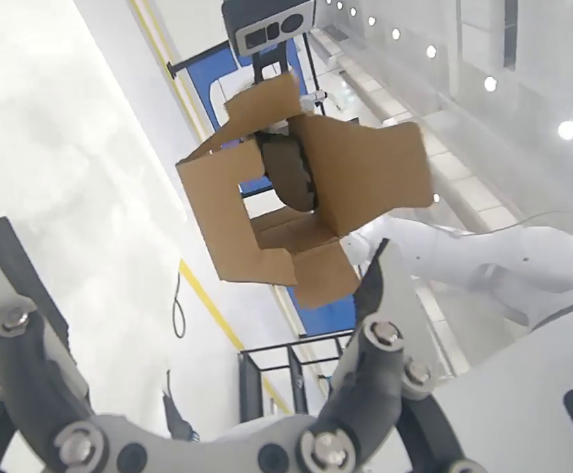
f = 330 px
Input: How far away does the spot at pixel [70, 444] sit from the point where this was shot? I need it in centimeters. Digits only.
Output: 5.0
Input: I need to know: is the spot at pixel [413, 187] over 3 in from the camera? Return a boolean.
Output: true
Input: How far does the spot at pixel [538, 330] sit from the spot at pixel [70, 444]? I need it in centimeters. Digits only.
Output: 52.0
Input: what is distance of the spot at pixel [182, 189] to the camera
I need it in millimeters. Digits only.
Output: 2284
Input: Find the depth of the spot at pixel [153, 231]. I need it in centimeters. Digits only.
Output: 52.1
